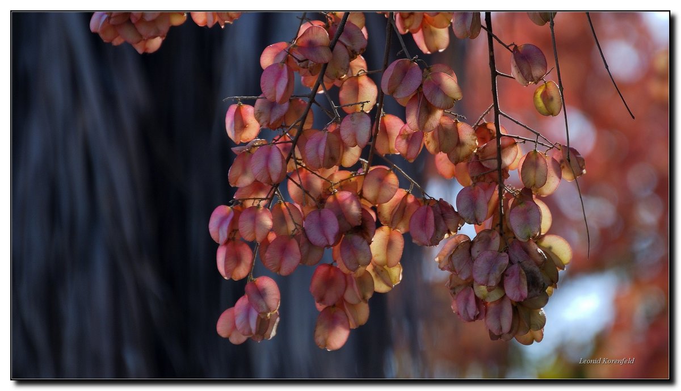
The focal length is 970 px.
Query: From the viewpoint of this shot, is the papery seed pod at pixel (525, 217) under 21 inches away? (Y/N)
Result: N
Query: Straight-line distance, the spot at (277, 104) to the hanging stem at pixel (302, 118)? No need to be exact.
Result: Around 1 inch.
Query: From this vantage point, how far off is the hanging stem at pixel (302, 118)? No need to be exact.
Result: It's roughly 31 inches from the lens.
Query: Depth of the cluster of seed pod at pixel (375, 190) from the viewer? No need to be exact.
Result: I'd estimate 32 inches.
